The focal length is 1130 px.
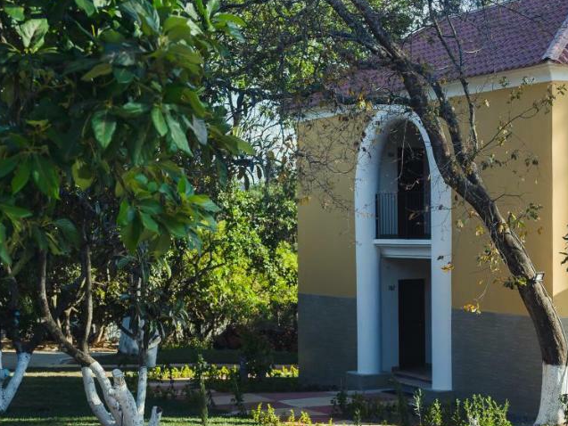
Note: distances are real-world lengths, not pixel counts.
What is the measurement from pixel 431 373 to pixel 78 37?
18.7 m

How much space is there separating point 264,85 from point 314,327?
450 inches

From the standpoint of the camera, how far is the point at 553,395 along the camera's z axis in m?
17.3

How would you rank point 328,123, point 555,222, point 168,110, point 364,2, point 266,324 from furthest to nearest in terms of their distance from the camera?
point 266,324, point 328,123, point 555,222, point 364,2, point 168,110

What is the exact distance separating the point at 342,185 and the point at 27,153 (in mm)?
19939

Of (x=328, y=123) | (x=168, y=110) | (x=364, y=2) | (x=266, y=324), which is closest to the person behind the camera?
(x=168, y=110)

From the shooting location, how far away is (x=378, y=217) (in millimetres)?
24680

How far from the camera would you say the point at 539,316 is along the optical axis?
57.0 ft

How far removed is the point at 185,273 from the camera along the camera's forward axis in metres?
30.6

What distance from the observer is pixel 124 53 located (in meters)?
5.08

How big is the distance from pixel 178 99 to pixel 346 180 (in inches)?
789

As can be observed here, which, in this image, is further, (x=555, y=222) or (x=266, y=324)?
(x=266, y=324)

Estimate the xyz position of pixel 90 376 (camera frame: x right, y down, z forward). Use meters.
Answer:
(-2.35, 2.00, 13.84)

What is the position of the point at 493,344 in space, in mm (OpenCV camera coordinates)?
(3787, 2375, 20111)

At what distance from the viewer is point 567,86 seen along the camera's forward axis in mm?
19271

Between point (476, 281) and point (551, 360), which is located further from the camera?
point (476, 281)

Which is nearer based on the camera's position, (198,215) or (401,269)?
(198,215)

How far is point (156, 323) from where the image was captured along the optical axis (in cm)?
1595

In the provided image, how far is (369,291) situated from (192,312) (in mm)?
10618

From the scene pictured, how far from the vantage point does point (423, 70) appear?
52.5ft

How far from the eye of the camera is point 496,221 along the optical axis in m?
16.9

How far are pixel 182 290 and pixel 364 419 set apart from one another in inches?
150

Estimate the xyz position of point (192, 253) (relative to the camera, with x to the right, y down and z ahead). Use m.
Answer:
(-2.37, 1.06, 29.39)
